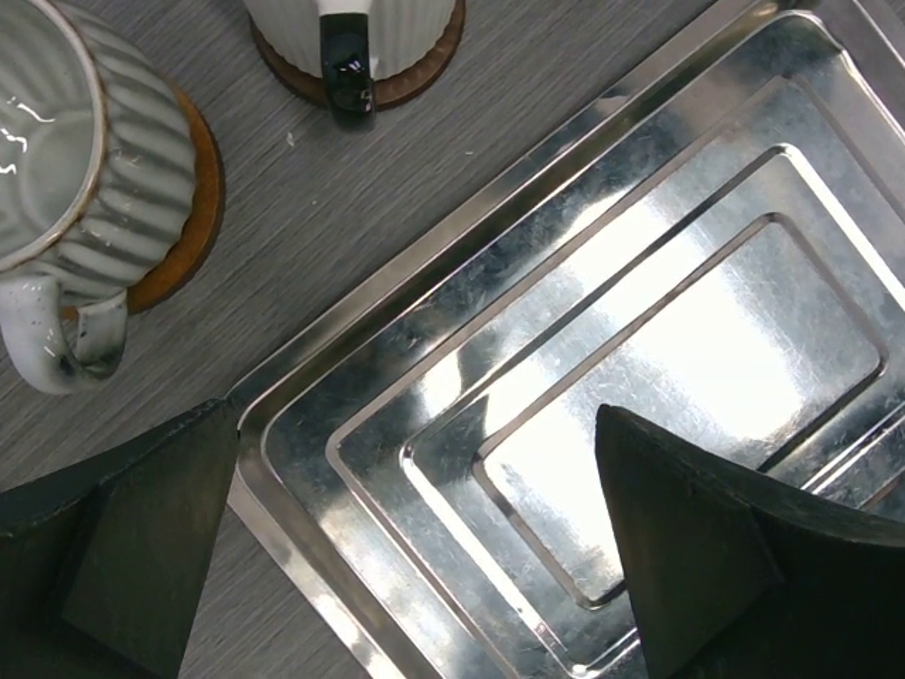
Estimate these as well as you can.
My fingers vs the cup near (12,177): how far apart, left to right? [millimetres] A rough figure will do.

Around 160 mm to the left.

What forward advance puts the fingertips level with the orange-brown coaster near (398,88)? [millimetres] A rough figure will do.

Roughly 159 mm.

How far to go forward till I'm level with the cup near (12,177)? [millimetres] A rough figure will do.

Around 120 mm to go.

